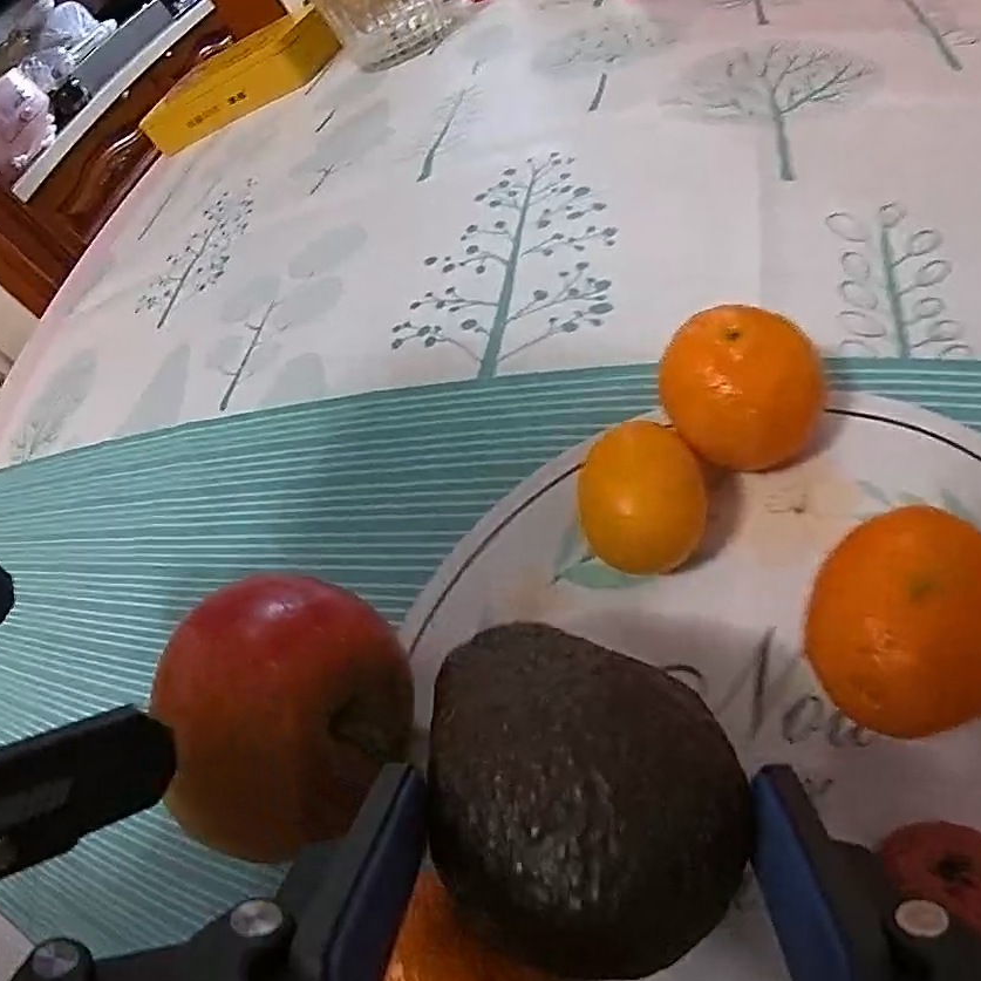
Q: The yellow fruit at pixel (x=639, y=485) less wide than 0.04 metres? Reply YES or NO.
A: YES
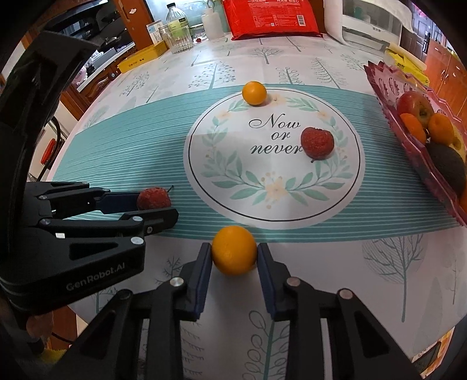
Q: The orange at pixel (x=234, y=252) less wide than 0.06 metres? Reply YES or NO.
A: YES
